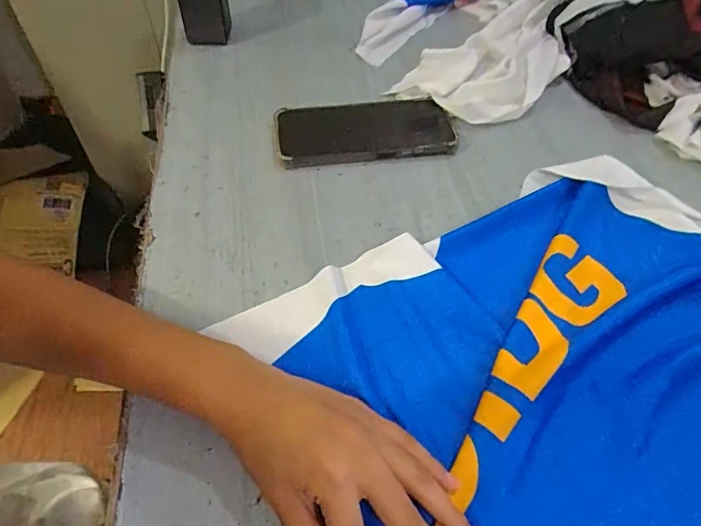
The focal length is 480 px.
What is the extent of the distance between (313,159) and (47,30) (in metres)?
0.927

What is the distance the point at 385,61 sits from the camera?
55.6 centimetres

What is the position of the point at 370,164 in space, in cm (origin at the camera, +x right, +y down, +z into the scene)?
(1.8, -9.1, 44.3)

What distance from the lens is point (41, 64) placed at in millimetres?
1238

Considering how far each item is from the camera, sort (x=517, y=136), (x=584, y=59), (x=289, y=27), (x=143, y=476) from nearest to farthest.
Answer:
(x=143, y=476), (x=517, y=136), (x=584, y=59), (x=289, y=27)

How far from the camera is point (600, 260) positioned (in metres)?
0.375

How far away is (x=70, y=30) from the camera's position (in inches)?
39.08

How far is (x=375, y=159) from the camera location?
44.7 cm

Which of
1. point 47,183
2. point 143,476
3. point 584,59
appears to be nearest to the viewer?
point 143,476

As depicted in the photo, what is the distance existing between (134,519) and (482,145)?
402 millimetres

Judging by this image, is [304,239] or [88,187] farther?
[88,187]

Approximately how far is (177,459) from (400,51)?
0.495 meters

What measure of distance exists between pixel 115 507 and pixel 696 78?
2.081 feet

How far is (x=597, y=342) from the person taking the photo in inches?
12.67

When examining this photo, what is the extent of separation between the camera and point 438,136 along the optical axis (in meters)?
0.458

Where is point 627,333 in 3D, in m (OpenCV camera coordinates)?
(0.188, 0.048, 0.327)

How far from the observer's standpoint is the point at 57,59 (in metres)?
1.151

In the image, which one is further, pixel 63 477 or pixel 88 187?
pixel 88 187

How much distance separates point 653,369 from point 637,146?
0.253 meters

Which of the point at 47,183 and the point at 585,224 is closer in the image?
the point at 585,224

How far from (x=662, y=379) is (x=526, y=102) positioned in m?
0.304

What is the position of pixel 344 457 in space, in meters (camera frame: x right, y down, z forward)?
(-0.003, 0.096, 0.237)

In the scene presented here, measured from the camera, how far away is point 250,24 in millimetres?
618
